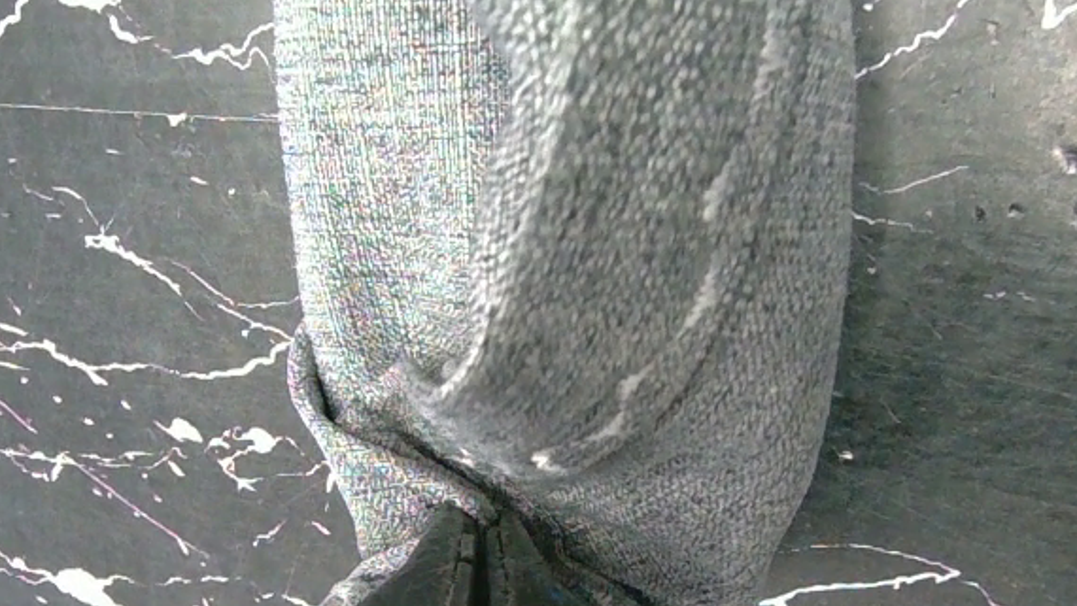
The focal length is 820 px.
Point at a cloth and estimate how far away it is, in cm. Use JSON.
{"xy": [567, 123], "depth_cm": 9.5}
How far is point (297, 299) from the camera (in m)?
0.167
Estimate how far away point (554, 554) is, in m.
0.131
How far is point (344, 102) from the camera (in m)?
0.124
